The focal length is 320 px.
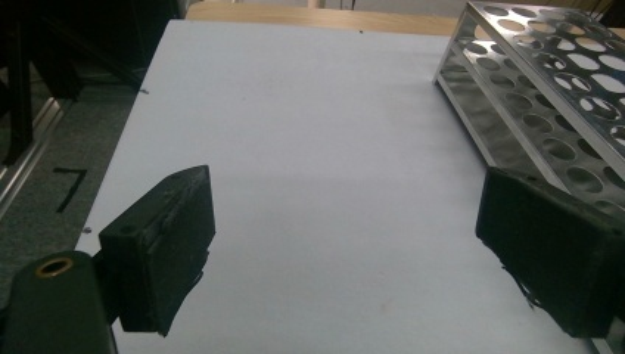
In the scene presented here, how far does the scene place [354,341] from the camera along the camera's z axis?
5.84 inches

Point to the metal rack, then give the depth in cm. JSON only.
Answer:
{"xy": [544, 95], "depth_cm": 17.9}

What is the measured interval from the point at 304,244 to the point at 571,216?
12.6 centimetres

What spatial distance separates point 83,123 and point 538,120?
54.25 inches

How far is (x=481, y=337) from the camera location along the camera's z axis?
15.6cm

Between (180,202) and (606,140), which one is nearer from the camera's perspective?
(180,202)

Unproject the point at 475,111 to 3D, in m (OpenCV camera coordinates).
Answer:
(0.127, -0.051, 0.248)

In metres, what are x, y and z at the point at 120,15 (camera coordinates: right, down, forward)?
(-0.649, -0.547, 1.072)

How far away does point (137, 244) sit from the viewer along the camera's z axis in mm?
62

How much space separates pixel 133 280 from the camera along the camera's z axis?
65 mm

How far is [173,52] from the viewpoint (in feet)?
0.95

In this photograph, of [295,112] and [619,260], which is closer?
[619,260]

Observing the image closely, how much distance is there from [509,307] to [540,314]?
1.6 centimetres

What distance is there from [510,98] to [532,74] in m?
0.03

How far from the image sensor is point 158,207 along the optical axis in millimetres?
72

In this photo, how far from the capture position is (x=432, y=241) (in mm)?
188

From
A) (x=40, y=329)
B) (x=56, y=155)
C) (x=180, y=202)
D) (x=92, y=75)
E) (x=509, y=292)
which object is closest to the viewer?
(x=40, y=329)

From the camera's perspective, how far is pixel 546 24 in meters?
0.23
